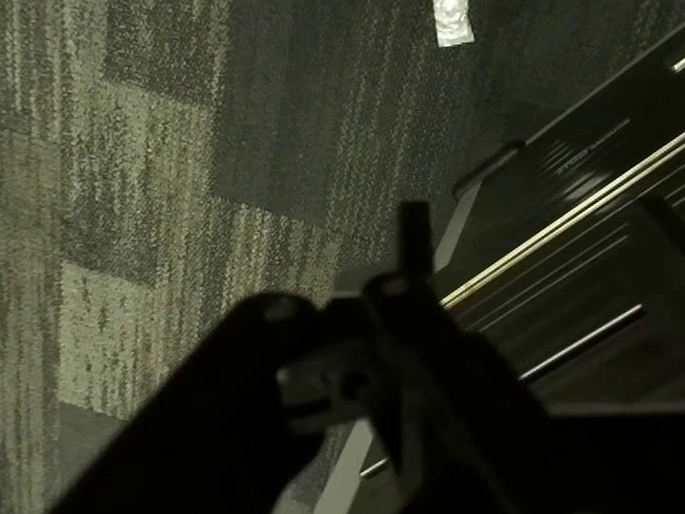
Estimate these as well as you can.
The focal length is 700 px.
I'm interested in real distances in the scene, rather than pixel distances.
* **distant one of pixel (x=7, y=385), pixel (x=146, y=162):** pixel (x=7, y=385)
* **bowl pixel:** can't see any bowl
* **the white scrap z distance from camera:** 875 mm
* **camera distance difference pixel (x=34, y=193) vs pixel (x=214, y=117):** 163 mm
